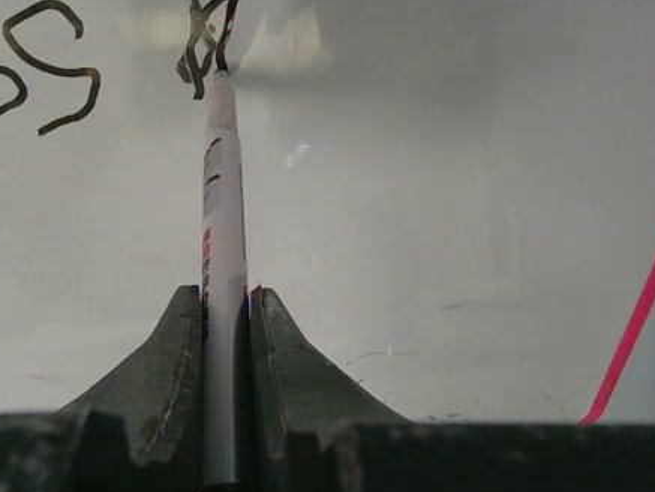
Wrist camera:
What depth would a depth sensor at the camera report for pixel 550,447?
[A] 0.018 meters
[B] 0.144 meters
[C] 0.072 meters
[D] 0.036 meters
[D]
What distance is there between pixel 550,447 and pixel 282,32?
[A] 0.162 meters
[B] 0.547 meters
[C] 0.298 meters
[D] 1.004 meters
[A]
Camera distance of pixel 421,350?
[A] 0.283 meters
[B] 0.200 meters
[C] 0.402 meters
[A]
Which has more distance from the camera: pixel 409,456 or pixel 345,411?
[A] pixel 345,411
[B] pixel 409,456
[A]
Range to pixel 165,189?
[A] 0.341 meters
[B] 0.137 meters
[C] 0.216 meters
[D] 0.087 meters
[C]
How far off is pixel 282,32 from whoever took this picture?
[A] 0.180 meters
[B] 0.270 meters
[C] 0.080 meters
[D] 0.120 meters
[A]
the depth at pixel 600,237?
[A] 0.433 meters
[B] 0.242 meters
[B]
